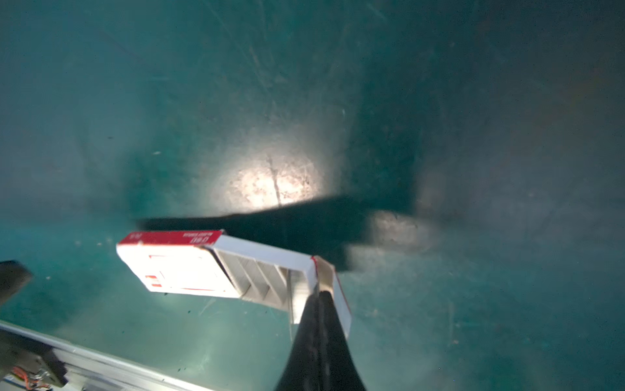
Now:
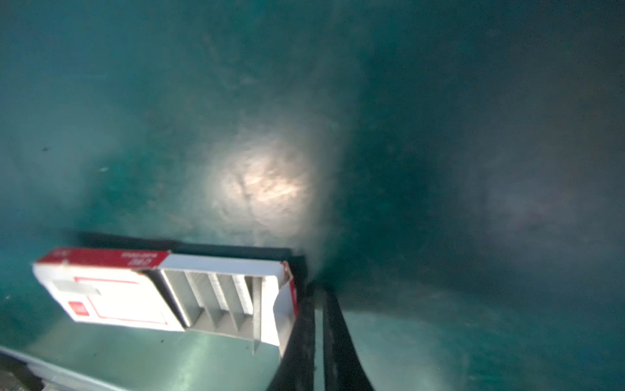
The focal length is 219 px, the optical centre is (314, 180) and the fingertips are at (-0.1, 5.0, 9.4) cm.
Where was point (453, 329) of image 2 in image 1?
[440, 280]
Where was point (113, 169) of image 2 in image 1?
[165, 153]
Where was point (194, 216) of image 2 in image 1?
[229, 190]
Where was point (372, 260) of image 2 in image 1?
[373, 221]
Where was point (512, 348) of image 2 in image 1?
[487, 293]
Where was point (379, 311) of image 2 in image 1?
[379, 267]
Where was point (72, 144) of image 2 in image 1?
[134, 133]
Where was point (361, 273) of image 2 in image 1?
[364, 233]
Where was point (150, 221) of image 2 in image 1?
[192, 196]
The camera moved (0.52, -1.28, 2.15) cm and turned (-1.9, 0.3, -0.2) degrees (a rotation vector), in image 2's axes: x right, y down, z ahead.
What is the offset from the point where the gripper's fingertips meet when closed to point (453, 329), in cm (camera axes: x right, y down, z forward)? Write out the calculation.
Same point in image 1: (440, 280)
Lens distortion: small
Without the rotation = (440, 280) rotated by (1.9, -0.3, 0.2) degrees = (436, 271)
Shift in y = 271 - 329 = -58 px
Pixels from centre = 271 - 180 = 91 px
Depth = (focal length · move down - pixels from centre · move ahead) / shift = (219 · (-1.28) - 91 · 2.15) / (-58) = (-280.32 - 195.65) / (-58) = -475.97 / (-58) = 8.2 cm
Right of the camera ≈ 5.2 cm
Down from the camera ≈ 5.3 cm
From the fingertips = (right, down, depth) - fingertips = (5.2, 5.3, 8.2) - (-0.1, 5.0, 9.4) = (5.3, 0.3, -1.2) cm
If I closed now, would that point be between the fingertips? no
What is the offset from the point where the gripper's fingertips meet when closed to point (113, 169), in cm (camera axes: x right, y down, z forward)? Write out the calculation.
Same point in image 1: (165, 153)
Lens distortion: small
Without the rotation = (165, 153) rotated by (1.9, -0.3, 0.2) degrees = (163, 145)
Shift in x = 163 - 113 = 50 px
Pixels from centre = 163 - 314 = -151 px
Depth = (focal length · move right - pixels from centre · move ahead) / shift = (219 · 0.52 - (-151) · 2.15) / 50 = (113.88 - (-324.65)) / 50 = 438.53 / 50 = 8.8 cm
Right of the camera = (x - centre x) · depth / focal length = (113 - 314) · 8.8 / 219 = -8.1 cm
Down from the camera = (y - centre y) · depth / focal length = (169 - 180) · 8.8 / 219 = -0.4 cm
From the fingertips = (right, down, depth) - fingertips = (-8.1, -0.4, 8.8) - (-0.1, 5.0, 9.4) = (-8.0, -5.4, -0.6) cm
If I closed now, would that point be between the fingertips? no
